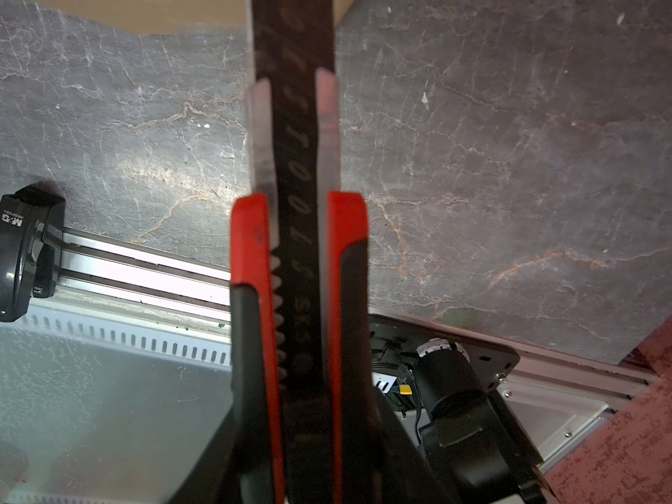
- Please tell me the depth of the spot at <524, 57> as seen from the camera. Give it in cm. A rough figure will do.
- Approximately 22 centimeters
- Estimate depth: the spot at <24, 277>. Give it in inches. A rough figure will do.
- Approximately 8 inches
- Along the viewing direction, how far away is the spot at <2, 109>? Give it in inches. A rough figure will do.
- Approximately 7 inches
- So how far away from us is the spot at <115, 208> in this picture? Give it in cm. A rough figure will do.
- Approximately 23 centimeters
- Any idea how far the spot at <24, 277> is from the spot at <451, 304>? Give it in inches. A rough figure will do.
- Approximately 16 inches
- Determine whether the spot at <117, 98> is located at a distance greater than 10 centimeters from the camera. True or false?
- True
